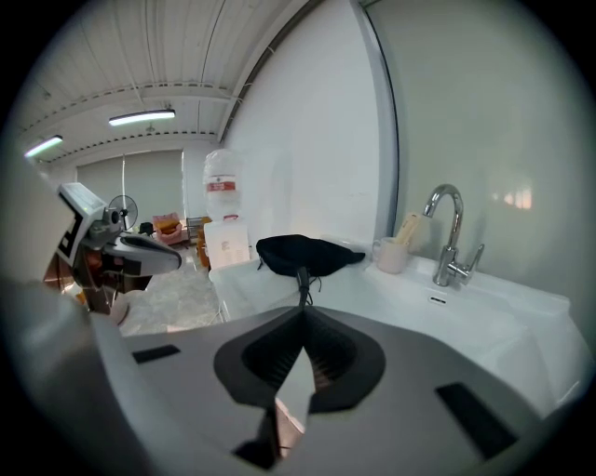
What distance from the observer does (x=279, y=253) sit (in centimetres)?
43.1

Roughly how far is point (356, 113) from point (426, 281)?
663mm

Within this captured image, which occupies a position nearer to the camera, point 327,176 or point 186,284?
point 327,176

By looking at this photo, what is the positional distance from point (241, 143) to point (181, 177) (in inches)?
86.24

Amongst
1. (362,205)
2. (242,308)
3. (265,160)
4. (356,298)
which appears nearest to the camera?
(242,308)

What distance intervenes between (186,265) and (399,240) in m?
2.660

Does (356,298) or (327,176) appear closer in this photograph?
(356,298)

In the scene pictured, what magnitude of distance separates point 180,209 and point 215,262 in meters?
2.996

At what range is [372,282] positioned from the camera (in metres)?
0.407

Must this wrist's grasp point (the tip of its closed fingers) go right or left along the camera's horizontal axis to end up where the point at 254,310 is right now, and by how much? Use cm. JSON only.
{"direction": "left", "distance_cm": 8.5}

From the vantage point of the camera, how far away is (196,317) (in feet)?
3.187

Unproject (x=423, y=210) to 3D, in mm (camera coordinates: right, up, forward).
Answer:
(477, 100, 440)

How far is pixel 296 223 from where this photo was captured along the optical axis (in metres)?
0.857

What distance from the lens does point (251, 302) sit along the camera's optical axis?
0.916 ft

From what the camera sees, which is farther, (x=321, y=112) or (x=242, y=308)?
(x=321, y=112)

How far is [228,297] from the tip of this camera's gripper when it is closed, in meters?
0.254

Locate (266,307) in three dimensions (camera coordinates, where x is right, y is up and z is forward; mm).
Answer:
(-70, -149, 271)

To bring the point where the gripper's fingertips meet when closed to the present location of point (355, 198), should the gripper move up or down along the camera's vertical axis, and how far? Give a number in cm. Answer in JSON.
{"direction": "up", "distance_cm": 20.5}

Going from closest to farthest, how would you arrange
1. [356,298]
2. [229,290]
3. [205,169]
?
[229,290]
[356,298]
[205,169]

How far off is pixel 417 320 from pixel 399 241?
237 mm

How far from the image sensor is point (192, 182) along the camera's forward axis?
2.682 meters

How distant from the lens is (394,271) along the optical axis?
0.367 meters

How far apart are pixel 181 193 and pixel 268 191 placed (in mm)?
3016

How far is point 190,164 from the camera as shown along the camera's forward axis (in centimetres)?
256.7

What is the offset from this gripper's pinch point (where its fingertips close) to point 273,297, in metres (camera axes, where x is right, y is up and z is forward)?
(-0.056, -0.091, 0.202)

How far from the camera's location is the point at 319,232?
71.2 cm

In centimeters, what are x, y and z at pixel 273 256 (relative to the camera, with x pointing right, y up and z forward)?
(-8.2, -6.1, 41.7)
